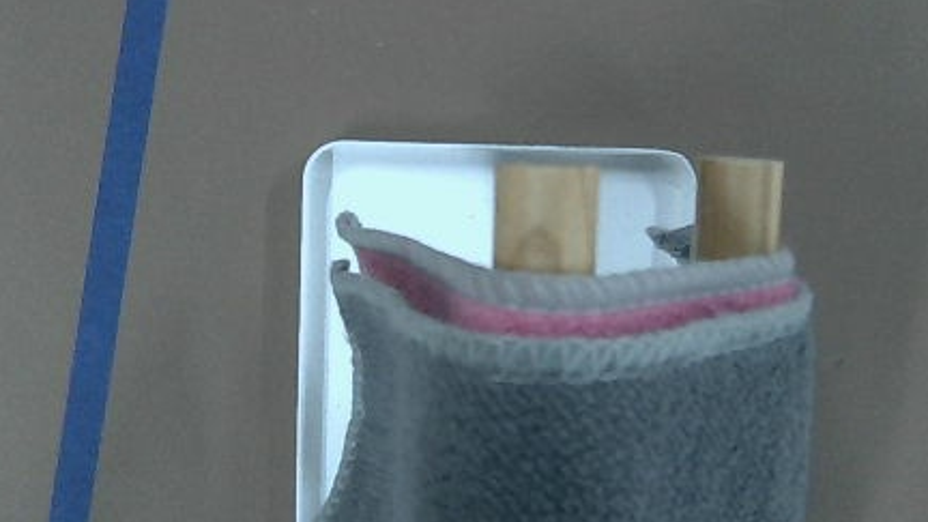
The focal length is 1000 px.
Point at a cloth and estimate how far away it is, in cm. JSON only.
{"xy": [559, 518], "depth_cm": 13.7}
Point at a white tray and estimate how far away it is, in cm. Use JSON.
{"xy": [422, 190], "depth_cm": 26.9}
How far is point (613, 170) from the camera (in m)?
0.28
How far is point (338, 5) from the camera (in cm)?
26.4
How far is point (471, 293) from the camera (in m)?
0.14
